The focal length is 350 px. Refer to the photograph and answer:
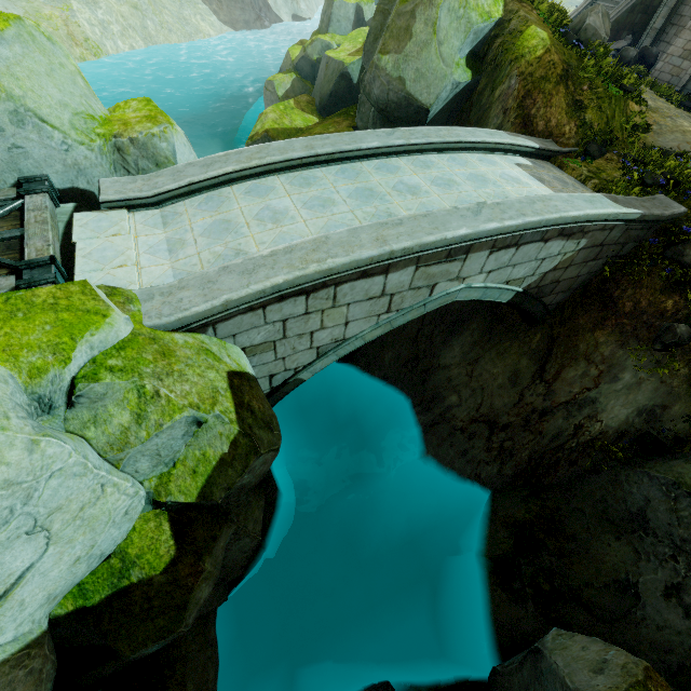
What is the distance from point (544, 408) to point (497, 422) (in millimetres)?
1453

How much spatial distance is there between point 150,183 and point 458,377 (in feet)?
33.0

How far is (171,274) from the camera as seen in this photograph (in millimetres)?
5398

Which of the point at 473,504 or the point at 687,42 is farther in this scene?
the point at 687,42

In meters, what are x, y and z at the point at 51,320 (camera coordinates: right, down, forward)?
(-3.10, -0.27, 3.64)

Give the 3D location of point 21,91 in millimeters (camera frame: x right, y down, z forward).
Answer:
(-5370, -4209, 5719)

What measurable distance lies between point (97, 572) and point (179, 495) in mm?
1122

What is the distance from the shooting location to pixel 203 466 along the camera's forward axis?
446 centimetres

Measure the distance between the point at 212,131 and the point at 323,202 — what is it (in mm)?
41774

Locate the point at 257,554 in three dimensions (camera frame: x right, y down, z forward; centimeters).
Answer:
(-245, 582, 962)

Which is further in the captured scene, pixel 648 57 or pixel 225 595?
pixel 648 57

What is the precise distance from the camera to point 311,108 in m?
19.9

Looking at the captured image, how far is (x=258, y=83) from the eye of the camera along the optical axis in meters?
44.6

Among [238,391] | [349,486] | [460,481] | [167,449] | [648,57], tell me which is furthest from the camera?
[648,57]

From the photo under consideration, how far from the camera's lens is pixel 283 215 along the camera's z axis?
6.05m

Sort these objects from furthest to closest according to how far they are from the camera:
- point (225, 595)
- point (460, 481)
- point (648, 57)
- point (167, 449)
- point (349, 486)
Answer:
point (648, 57) > point (349, 486) > point (460, 481) > point (225, 595) > point (167, 449)

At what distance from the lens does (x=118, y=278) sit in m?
5.11

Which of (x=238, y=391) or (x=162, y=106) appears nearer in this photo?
(x=238, y=391)

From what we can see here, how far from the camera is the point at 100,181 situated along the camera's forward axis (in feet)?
20.3

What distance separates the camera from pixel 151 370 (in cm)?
404

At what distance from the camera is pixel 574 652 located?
629cm

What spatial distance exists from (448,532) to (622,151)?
1293cm

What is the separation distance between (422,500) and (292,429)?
18.1ft
